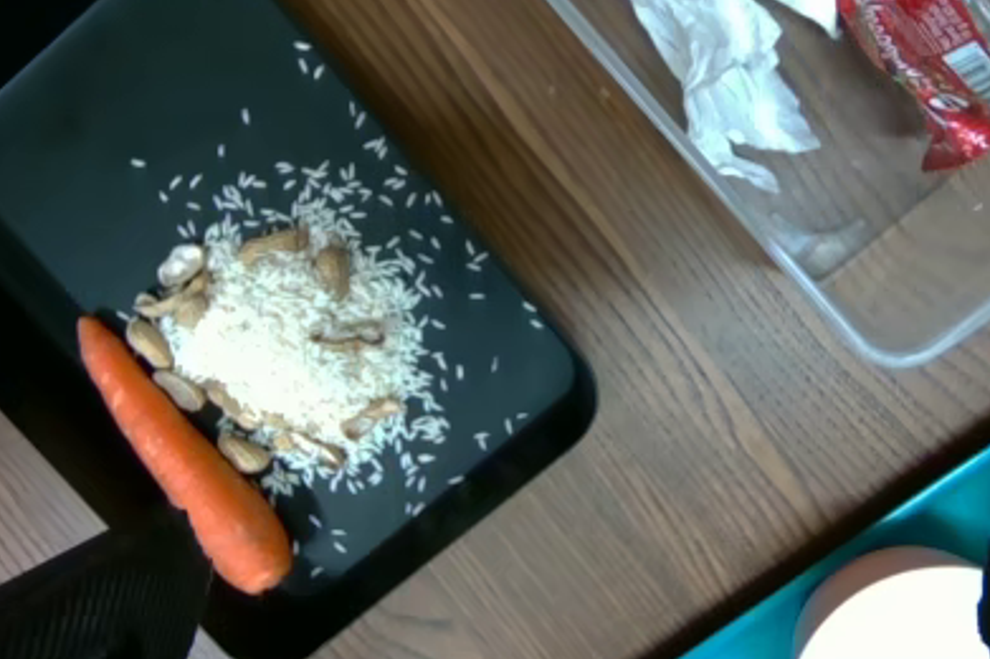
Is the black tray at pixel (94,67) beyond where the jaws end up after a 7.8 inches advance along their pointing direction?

yes

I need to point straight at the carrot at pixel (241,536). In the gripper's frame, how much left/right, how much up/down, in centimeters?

left by 14 centimeters; down by 17 centimeters

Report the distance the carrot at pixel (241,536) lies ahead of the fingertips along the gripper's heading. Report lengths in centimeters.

17 centimeters

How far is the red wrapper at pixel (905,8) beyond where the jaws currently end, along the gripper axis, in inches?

10 inches

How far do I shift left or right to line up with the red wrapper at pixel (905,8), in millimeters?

right by 116 millimeters

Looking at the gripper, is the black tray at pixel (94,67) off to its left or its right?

left

